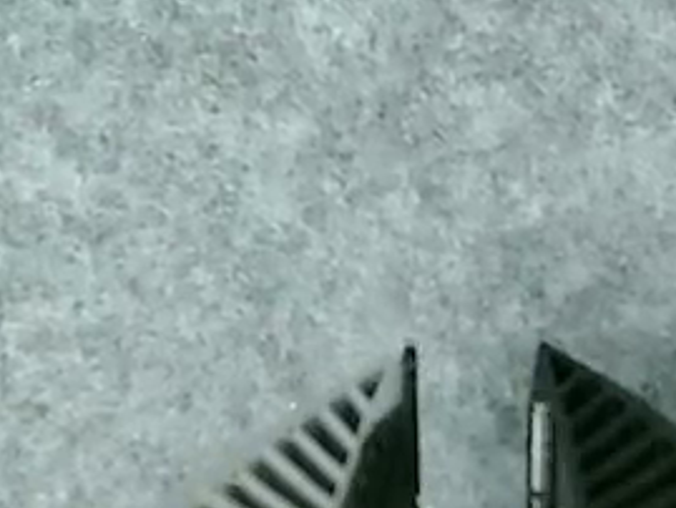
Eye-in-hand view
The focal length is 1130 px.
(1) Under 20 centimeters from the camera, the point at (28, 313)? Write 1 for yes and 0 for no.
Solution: 1
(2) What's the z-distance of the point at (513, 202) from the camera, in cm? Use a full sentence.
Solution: The point at (513, 202) sits 15.8 centimeters from the camera.
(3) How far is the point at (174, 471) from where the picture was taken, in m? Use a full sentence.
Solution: The estimated depth of the point at (174, 471) from the camera is 0.162 meters.
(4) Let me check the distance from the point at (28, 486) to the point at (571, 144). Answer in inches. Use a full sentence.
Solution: Taking depth into account, the point at (28, 486) and the point at (571, 144) are 3.5 inches apart.
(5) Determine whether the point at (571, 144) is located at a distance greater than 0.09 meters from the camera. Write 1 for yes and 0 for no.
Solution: 1
